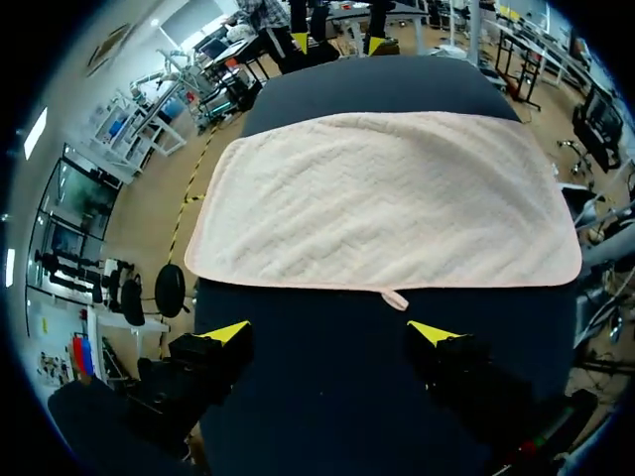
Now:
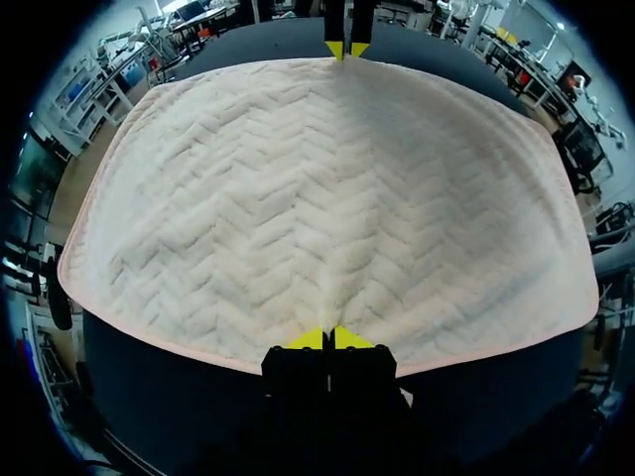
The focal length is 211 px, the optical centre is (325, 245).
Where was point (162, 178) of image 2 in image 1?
[267, 204]
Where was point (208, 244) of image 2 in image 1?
[303, 235]
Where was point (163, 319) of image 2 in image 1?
[272, 273]
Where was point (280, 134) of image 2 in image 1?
[331, 179]
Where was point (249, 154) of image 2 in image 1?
[317, 191]
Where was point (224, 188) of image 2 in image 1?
[307, 209]
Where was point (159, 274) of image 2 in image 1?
[272, 252]
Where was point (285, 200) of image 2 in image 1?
[337, 213]
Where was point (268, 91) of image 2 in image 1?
[321, 151]
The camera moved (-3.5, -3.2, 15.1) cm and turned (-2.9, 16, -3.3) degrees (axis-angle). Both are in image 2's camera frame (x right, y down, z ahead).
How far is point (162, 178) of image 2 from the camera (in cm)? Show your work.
Match in image 1: (267, 204)
Lens distortion: too large to triangulate
Estimated depth ~ 13.2 cm
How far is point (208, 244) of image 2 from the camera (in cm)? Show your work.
Match in image 1: (303, 235)
Lens distortion: too large to triangulate
Estimated depth ~ 12.0 cm
